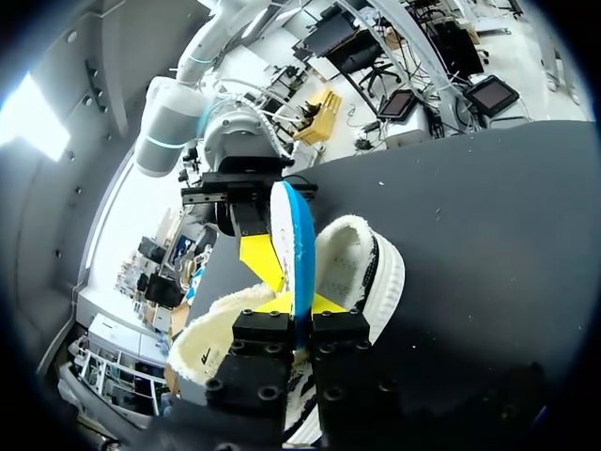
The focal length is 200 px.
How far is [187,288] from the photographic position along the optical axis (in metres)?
1.235

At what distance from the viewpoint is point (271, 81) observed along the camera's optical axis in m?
4.894

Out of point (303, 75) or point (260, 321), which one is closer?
point (260, 321)

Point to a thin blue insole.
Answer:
[298, 254]

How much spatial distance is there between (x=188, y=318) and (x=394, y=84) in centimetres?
251.2

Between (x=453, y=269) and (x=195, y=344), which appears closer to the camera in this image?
(x=195, y=344)

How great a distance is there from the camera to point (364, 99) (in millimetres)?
1346

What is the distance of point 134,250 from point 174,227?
1.165m

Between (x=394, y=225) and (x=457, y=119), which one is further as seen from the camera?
(x=457, y=119)

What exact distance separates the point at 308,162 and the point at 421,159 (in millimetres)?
1742

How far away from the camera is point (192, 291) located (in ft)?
3.847

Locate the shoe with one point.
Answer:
[361, 273]

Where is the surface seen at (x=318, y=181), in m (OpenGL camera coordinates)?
(0.025, 0.059, -0.297)

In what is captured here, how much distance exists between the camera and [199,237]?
1533mm

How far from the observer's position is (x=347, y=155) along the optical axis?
1.645 m

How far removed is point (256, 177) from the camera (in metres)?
0.172

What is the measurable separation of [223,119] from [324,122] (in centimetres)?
212.3

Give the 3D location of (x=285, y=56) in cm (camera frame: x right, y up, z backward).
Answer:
(-54.1, 509.0, -461.6)

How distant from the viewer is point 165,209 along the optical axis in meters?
3.749
